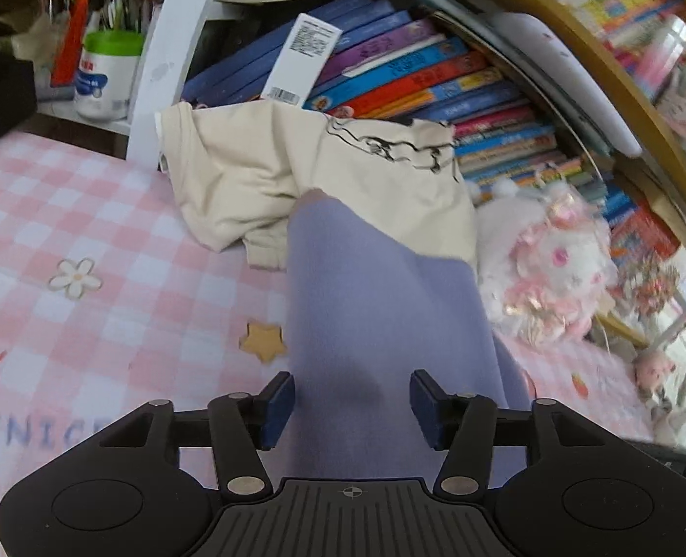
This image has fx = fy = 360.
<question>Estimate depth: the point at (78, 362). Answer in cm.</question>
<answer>16.3 cm</answer>
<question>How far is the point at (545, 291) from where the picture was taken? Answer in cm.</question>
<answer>35.1 cm</answer>
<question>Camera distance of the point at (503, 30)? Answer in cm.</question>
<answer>27.3 cm</answer>
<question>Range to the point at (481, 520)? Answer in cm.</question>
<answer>4.7 cm</answer>
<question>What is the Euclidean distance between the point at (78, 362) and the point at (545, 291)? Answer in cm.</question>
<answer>41.5 cm</answer>
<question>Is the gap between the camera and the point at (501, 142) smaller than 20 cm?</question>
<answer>No</answer>
